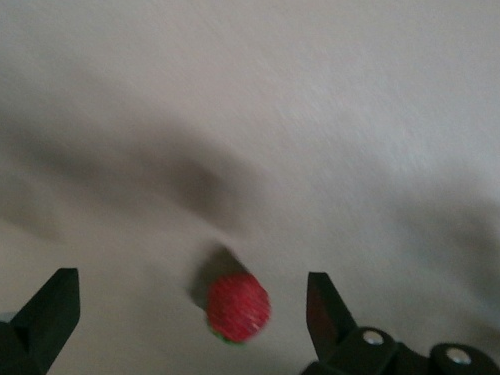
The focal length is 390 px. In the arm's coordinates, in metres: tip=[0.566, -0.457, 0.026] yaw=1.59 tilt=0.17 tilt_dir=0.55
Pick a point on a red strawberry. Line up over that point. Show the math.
Red strawberry: pixel (238, 308)
Where the gripper would land: (192, 261)
Error right in the image ≈ 0.021 m
Error up in the image ≈ -0.018 m
Image right, in the arm's axes = (cos(yaw), sin(yaw)) = (cos(1.59), sin(1.59)) = (-0.019, 1.000)
Image up, in the arm's axes = (-sin(yaw), cos(yaw)) = (-1.000, -0.019)
Move = error right * image right + error up * image up = 0.021 * (-0.019, 1.000) + (-0.018) * (-1.000, -0.019) = (0.018, 0.021) m
Target = tip + move = (0.566, -0.457) + (0.018, 0.021) = (0.584, -0.436) m
Length of the move = sqrt(0.018^2 + 0.021^2) = 0.028 m
Lined up already (within 0.02 m)? 0.028 >= 0.02, so no
